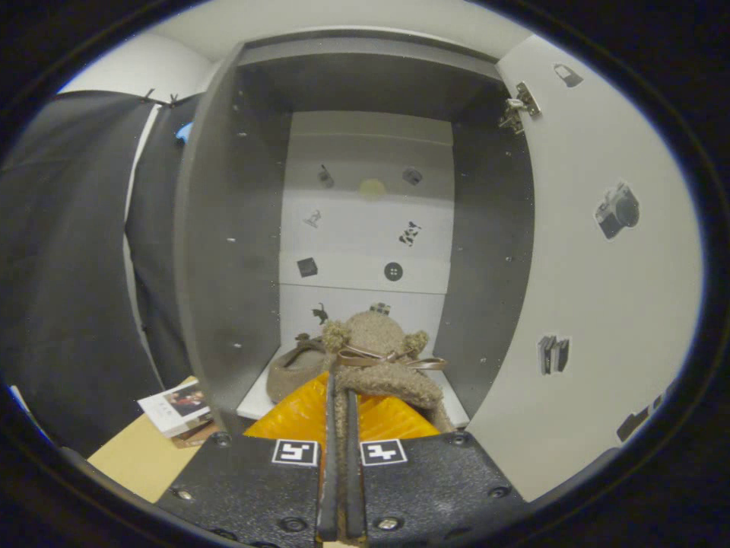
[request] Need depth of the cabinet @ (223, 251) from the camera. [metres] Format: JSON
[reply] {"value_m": 0.251}
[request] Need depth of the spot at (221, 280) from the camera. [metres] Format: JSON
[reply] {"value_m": 0.251}
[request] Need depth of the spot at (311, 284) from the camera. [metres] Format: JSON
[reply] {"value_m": 0.480}
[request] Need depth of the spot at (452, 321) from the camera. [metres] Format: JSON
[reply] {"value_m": 0.437}
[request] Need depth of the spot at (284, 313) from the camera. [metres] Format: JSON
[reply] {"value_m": 0.490}
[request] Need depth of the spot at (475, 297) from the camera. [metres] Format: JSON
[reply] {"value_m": 0.360}
